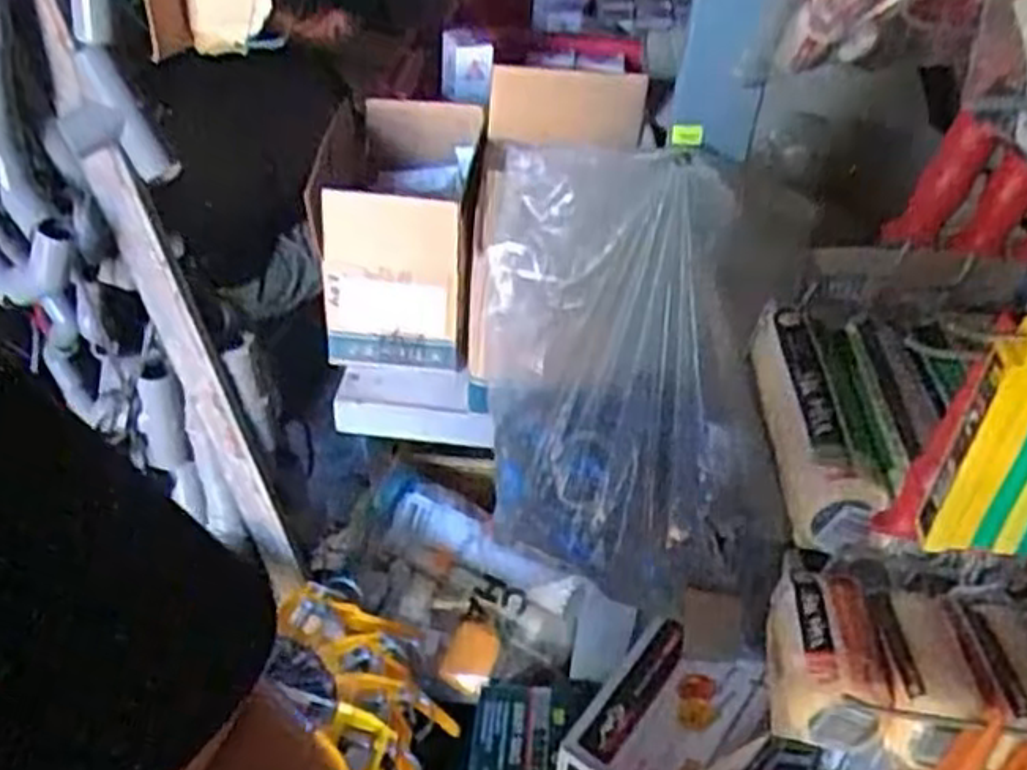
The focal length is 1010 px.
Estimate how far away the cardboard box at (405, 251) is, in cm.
106.9
